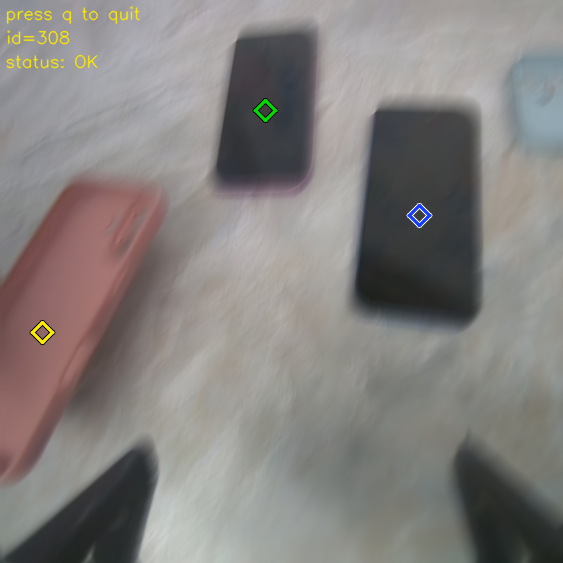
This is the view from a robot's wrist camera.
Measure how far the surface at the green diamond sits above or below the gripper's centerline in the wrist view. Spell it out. up eighty-nine millimetres
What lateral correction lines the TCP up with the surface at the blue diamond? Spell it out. right seventy-five millimetres
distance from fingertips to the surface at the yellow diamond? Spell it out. one hundred sixty-two millimetres
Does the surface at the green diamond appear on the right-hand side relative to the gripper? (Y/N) N
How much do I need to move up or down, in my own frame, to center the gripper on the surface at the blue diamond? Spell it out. up thirty-four millimetres
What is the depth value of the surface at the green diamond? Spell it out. two hundred forty-three millimetres
